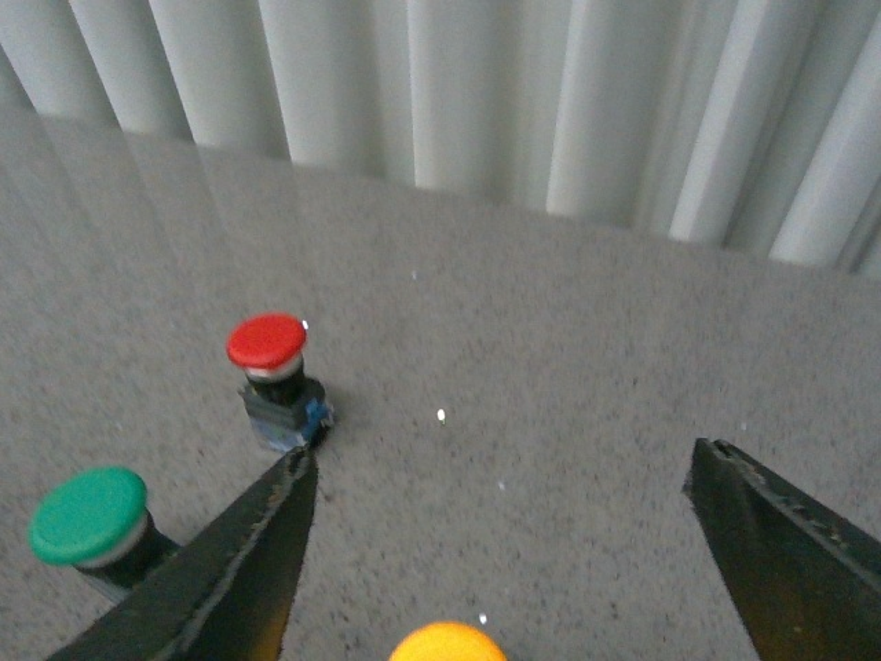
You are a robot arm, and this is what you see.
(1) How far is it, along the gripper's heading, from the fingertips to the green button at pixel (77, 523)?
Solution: roughly 6 cm
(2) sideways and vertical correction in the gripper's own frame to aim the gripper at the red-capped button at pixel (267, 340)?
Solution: 9 cm left, 6 cm down
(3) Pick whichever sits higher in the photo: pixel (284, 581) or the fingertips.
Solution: the fingertips
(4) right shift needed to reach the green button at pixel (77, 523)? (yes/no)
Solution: no
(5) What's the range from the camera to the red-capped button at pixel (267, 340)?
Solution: roughly 26 cm
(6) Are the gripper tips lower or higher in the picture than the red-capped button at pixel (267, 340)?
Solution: lower
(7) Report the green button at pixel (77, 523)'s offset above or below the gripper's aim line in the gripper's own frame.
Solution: 8 cm down
